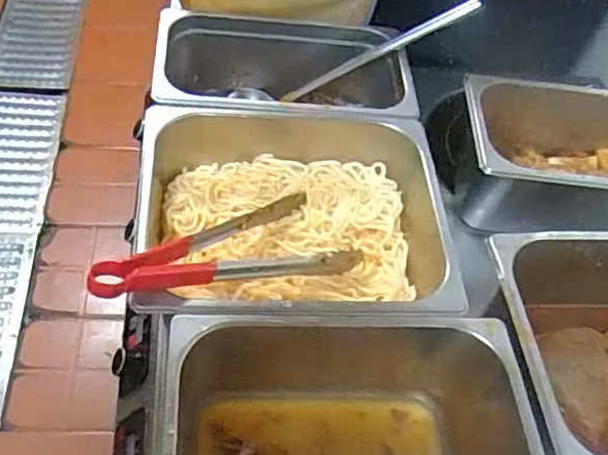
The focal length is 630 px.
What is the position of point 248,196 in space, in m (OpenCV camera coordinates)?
(-0.067, -0.037, 0.748)

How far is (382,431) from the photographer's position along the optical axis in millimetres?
683

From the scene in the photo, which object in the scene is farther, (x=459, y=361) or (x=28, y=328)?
(x=28, y=328)

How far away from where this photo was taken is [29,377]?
1.53 metres

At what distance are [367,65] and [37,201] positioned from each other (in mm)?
1454

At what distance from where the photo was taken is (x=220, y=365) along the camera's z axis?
0.66 meters

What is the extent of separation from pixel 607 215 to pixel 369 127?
345mm

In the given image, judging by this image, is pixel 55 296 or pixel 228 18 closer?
pixel 228 18

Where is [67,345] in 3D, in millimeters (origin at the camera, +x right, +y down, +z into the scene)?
(-630, 315, 1629)

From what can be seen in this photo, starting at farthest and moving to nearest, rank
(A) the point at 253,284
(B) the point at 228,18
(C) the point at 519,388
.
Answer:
(B) the point at 228,18 > (A) the point at 253,284 > (C) the point at 519,388

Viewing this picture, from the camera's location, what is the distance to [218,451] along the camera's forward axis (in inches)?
24.85

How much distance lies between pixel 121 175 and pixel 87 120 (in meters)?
0.29

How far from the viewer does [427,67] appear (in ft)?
3.62

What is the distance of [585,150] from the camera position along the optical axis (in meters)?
0.92

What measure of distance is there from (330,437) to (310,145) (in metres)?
0.35

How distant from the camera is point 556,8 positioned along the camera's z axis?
109.2cm

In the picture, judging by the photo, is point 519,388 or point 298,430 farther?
point 298,430

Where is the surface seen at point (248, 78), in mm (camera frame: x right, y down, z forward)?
(-82, -216, 916)

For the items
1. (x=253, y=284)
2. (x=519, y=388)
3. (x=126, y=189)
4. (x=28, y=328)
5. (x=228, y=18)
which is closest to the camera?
(x=519, y=388)

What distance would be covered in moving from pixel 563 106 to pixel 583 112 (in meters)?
0.03

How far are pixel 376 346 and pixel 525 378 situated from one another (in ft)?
0.53

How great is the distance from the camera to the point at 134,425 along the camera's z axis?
0.66m

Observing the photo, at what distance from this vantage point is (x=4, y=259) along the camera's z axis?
5.924 ft
